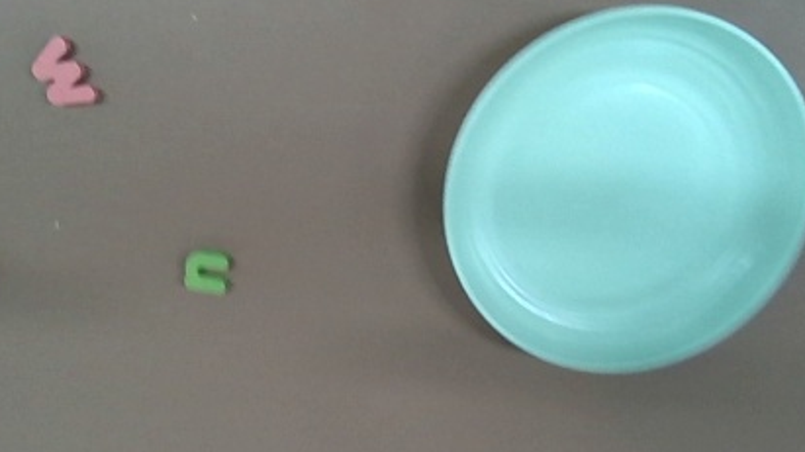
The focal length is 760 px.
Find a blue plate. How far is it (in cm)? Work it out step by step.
Position in the image: (635, 173)
Edges: (631, 6), (631, 370)
Span in pixels = 370 - 6 = 364 px
Actual span ≈ 19.8 cm
Depth = focal length · actual span / span in pixels = 760 · 19.8 / 364 = 41.3 cm
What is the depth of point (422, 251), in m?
0.44
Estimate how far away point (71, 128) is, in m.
0.41
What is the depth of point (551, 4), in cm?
39.2
